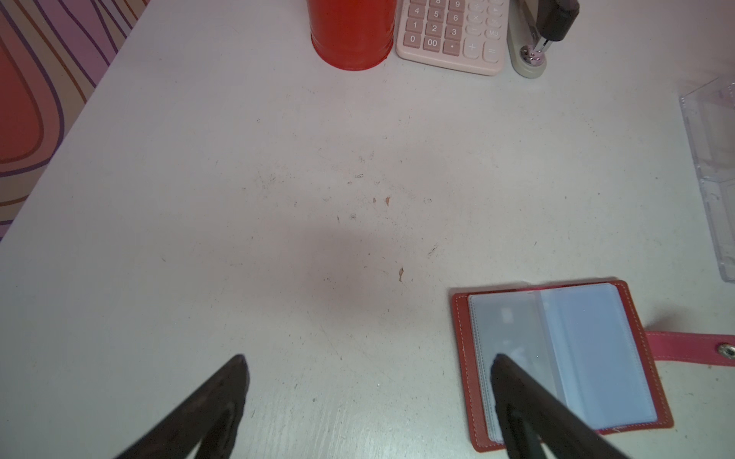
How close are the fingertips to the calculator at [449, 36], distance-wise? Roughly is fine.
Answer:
31 cm.
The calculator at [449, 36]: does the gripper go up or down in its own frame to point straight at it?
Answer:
Up.
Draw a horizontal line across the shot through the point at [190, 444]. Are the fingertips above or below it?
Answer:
Above.
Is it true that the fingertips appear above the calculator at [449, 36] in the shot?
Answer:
No.
